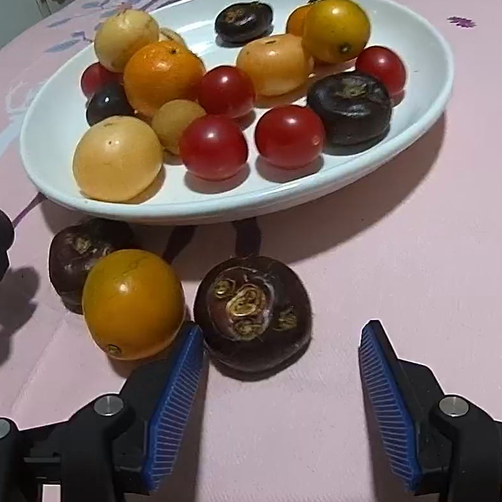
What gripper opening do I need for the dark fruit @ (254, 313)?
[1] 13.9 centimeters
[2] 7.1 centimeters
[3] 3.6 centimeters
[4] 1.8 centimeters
[3] 3.6 centimeters
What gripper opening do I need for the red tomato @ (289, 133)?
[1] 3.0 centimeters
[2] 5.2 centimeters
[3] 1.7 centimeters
[1] 3.0 centimeters
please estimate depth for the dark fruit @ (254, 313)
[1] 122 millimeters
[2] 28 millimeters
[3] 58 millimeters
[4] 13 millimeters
[1] 122 millimeters
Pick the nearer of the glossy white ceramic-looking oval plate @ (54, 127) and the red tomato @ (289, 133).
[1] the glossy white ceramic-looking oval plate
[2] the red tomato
[2] the red tomato
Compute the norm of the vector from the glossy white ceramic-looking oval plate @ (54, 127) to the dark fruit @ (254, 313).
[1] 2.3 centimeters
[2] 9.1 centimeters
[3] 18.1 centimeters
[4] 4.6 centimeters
[3] 18.1 centimeters
